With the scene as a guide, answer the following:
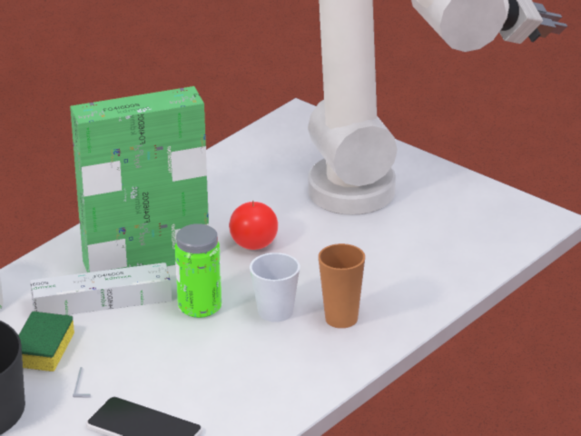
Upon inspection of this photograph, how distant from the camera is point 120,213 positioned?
9.740 ft

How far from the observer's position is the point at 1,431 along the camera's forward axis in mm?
2708

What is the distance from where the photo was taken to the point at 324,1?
299.9cm

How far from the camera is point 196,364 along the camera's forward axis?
2.837 m

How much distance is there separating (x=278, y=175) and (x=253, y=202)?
216mm

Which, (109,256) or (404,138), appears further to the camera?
(404,138)

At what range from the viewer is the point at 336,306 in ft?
9.452

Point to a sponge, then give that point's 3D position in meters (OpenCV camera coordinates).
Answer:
[45, 340], at (-0.339, 0.169, 2.837)

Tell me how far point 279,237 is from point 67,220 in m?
1.843

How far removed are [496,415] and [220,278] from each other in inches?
56.92

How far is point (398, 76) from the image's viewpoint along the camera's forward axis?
17.887 ft

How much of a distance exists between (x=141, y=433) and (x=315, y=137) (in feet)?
2.168

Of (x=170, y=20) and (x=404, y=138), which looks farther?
(x=170, y=20)

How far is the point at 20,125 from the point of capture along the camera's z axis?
5257mm

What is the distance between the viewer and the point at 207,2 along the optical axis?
19.151 ft

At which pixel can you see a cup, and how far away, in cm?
(341, 283), 285.4 cm

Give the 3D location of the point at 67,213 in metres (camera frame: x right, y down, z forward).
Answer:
(-0.533, -0.010, 4.898)

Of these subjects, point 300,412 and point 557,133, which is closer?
point 300,412

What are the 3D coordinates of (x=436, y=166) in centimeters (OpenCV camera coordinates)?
(23.3, -8.2, 327.4)
